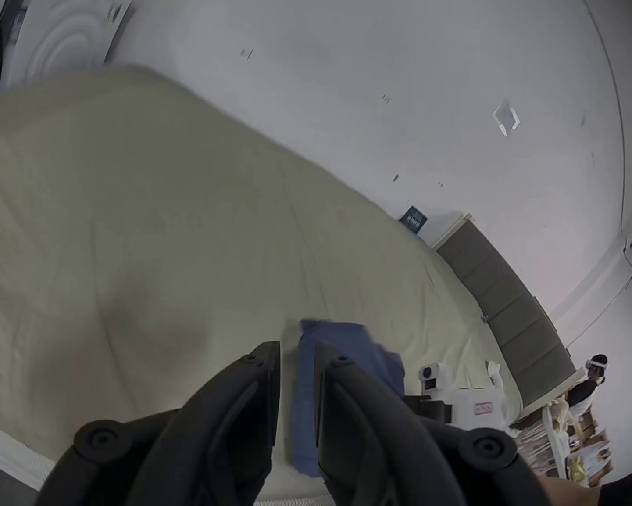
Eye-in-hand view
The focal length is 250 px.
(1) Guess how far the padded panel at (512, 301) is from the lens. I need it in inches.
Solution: 38.6 inches
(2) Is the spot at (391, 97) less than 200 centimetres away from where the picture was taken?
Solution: yes
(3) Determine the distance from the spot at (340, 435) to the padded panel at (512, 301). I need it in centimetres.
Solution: 134.5 centimetres
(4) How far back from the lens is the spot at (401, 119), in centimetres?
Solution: 107.3 centimetres
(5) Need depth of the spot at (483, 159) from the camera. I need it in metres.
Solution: 1.237 metres
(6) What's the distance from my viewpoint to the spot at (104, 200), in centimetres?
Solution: 25.5 centimetres
